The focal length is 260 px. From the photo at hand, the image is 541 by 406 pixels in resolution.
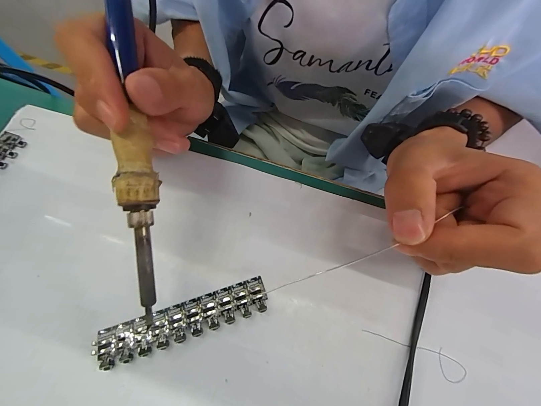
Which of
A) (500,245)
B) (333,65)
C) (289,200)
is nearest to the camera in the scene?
(500,245)

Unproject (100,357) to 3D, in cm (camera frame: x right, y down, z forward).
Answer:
(-10.5, 9.6, 15.8)

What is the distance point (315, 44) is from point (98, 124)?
20.3cm

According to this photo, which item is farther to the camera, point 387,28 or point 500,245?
point 387,28

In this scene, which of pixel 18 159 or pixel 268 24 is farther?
pixel 268 24

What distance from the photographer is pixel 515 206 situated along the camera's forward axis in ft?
0.370

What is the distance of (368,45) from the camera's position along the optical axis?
0.239 metres

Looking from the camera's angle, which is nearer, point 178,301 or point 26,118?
point 178,301

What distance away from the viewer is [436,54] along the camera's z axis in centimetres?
19.4

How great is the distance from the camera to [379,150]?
249mm

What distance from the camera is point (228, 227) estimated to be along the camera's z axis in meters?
0.200

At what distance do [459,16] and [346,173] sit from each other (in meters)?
0.211

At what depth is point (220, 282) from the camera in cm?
18.3

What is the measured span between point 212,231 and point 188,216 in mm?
22

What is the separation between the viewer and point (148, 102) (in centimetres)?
13.0

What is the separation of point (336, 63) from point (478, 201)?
0.192m

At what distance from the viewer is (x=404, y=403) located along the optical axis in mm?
153

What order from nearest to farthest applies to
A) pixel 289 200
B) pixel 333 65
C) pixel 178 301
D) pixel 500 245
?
pixel 500 245
pixel 178 301
pixel 289 200
pixel 333 65

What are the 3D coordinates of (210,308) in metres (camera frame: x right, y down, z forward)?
(-0.041, 0.071, 0.174)

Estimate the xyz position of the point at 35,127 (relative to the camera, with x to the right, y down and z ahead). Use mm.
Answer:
(-204, -66, 222)

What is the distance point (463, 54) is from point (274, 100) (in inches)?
9.35

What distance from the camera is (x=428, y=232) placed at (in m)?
0.119

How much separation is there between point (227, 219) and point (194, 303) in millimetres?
65
